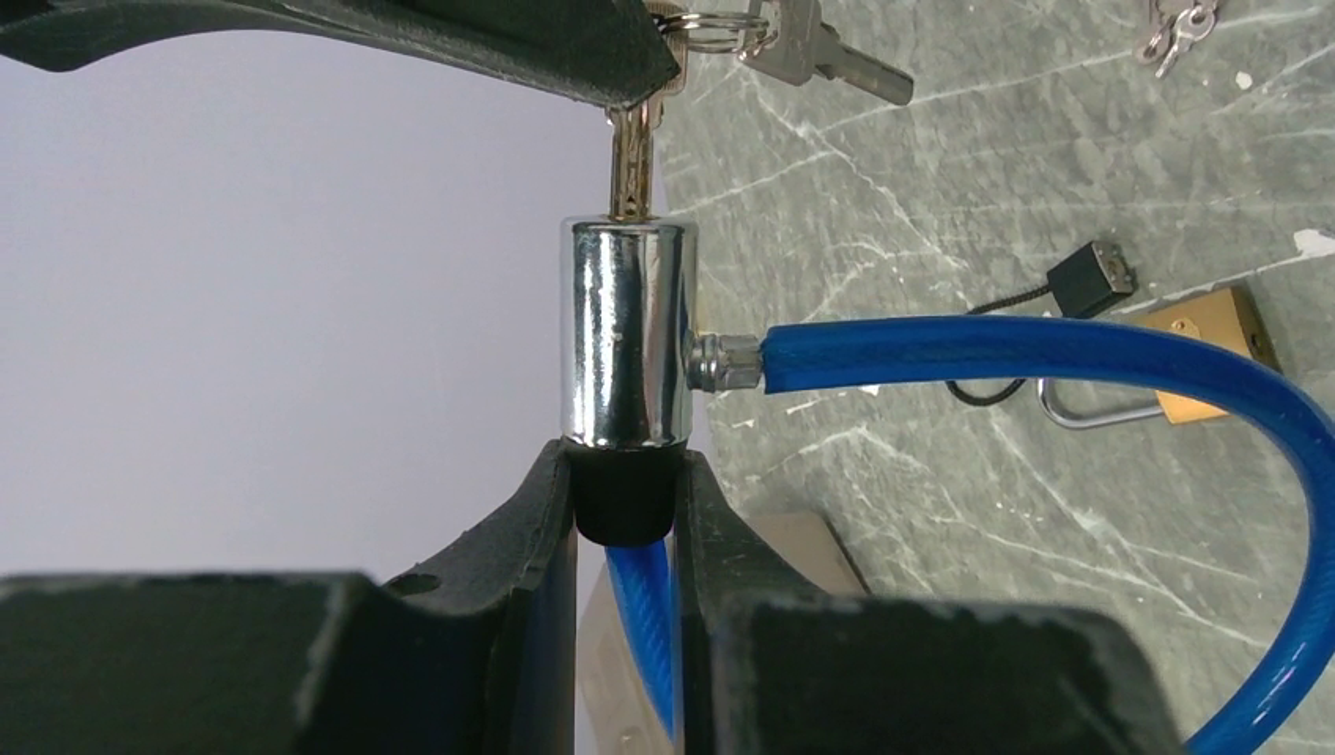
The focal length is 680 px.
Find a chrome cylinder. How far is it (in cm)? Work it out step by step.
Pixel: (627, 260)
Edges: (625, 449), (630, 223)
Size in the image = √((630 - 625)² + (449 - 223)²) = 226 px
True size ≈ 3.8 cm
Depth = focal length · true size / size in the image = 680 · 3.8 / 226 = 11.4 cm
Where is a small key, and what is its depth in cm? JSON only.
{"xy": [803, 54], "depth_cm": 13.0}
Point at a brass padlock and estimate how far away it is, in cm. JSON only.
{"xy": [1216, 318], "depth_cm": 31.1}
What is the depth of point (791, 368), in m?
0.119
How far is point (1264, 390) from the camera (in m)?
0.128
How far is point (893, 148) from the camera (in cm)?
50.0
